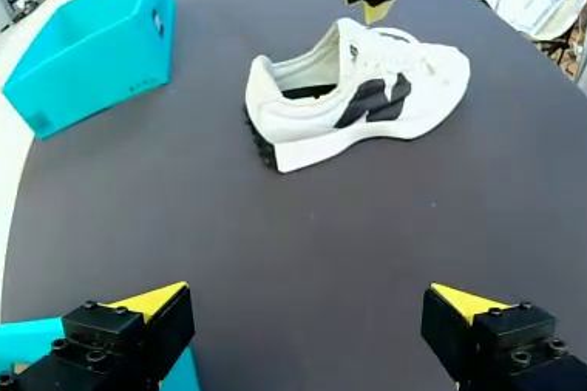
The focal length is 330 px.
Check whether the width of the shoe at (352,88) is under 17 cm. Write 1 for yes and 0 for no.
1
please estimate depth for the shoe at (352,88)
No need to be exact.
31 cm
